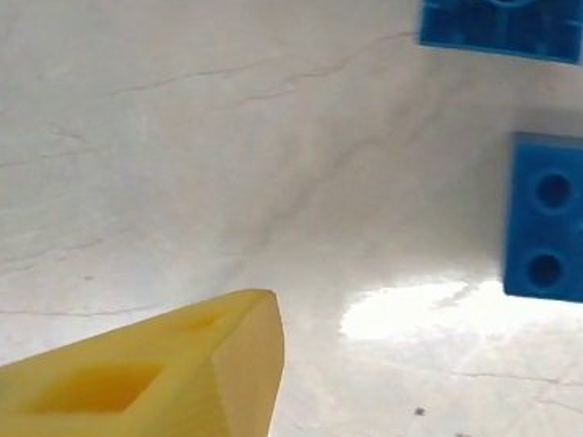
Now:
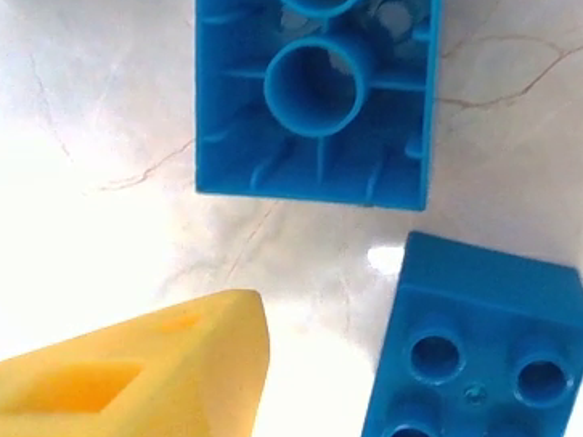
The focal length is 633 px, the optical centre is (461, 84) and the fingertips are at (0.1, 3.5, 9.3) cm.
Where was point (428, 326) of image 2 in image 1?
[548, 167]
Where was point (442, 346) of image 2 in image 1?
[558, 184]
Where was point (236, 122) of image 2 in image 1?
[442, 3]
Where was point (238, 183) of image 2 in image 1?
[447, 40]
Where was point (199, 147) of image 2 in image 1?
[424, 10]
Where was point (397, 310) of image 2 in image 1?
[522, 161]
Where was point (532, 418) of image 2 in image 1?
out of view
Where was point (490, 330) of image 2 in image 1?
out of view
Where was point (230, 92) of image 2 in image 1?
out of view
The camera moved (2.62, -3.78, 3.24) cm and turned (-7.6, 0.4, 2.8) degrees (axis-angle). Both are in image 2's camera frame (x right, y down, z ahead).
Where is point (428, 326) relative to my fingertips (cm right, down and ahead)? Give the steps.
Same point in image 1: (548, 167)
Lens distortion: small
Without the rotation = (548, 167) rotated by (7.6, -0.4, -2.8) degrees = (545, 78)
Parallax in y = 78 - 326 = -248 px
Pixels from centre = 78 - 84 = -6 px
Depth = (focal length * move down - pixels from centre * move ahead) / parallax = (633 * (-3.78) - (-6) * 3.24) / (-248) = (-2392.74 - (-19.44)) / (-248) = -2373.3 / (-248) = 9.6 cm
Right of the camera = (x - centre x) * depth / focal length = (428 - 461) * 9.6 / 633 = -0.5 cm
Down from the camera = (y - centre y) * depth / focal length = (326 - 84) * 9.6 / 633 = 3.7 cm
Offset = (right, down, depth) - fingertips = (-0.5, 3.7, 9.6) - (0.1, 3.5, 9.3) = (-0.6, 0.2, 0.3) cm
Between the fingers? yes
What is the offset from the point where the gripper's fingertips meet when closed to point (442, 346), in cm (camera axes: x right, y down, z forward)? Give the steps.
Same point in image 1: (558, 184)
Lens distortion: small
Without the rotation = (558, 184) rotated by (7.6, -0.4, -2.8) degrees = (555, 95)
Parallax in y = 95 - 346 = -251 px
Pixels from centre = 95 - 84 = 11 px
Depth = (focal length * move down - pixels from centre * move ahead) / parallax = (633 * (-3.78) - 11 * 3.24) / (-251) = (-2392.74 - 35.64) / (-251) = -2428.38 / (-251) = 9.7 cm
Right of the camera = (x - centre x) * depth / focal length = (442 - 461) * 9.7 / 633 = -0.3 cm
Down from the camera = (y - centre y) * depth / focal length = (346 - 84) * 9.7 / 633 = 4.0 cm
Offset = (right, down, depth) - fingertips = (-0.3, 4.0, 9.7) - (0.1, 3.5, 9.3) = (-0.4, 0.5, 0.4) cm
Between the fingers? yes
